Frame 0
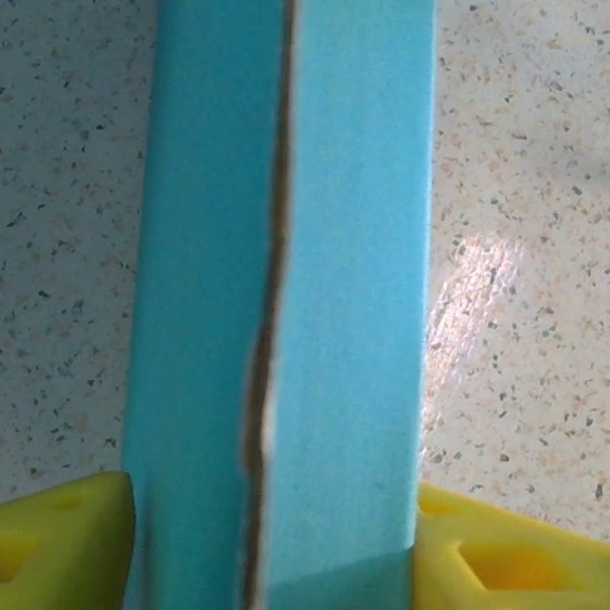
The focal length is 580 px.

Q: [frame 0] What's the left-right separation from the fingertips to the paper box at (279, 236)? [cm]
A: Estimate: 0.3 cm right.
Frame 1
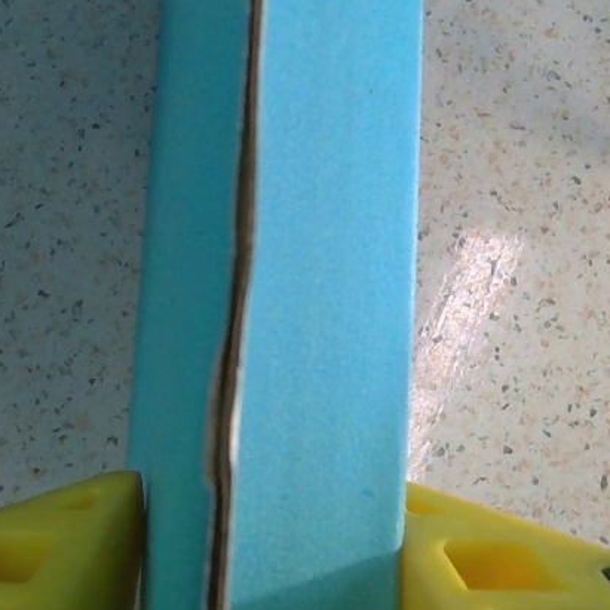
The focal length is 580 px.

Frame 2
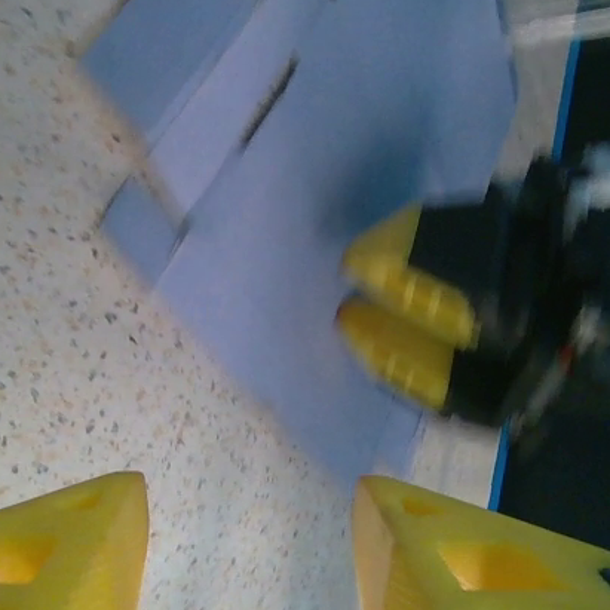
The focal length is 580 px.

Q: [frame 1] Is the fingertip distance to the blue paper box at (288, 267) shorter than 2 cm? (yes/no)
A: no
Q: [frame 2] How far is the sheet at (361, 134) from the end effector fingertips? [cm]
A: It's 23.2 cm.
